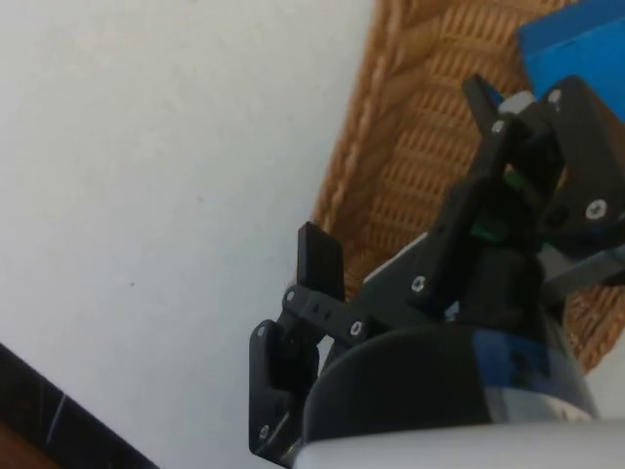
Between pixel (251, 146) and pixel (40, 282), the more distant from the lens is pixel (40, 282).
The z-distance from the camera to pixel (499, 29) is 0.32 m.
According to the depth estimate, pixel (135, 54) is 0.38 m from the camera.
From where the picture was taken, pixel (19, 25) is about 0.39 m away.
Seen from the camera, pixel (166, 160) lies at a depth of 0.42 m.
